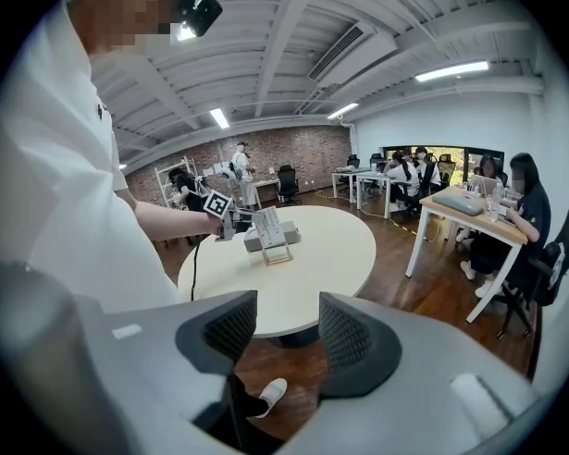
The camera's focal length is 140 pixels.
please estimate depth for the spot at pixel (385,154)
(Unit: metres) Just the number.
3.292

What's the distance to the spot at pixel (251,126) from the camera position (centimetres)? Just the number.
351.6

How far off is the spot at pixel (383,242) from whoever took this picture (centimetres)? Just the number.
156.0

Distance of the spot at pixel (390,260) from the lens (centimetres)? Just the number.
128.0

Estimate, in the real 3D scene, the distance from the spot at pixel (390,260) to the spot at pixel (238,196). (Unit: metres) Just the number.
4.055

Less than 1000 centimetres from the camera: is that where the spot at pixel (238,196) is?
yes

